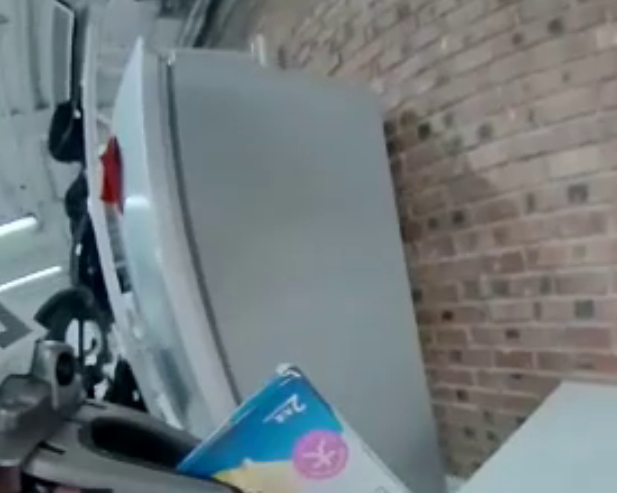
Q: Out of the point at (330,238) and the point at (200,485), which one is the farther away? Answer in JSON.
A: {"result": "point at (330,238)"}
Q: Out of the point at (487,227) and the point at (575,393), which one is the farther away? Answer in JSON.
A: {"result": "point at (487,227)"}
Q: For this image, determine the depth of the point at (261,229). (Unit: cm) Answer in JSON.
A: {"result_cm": 63.9}
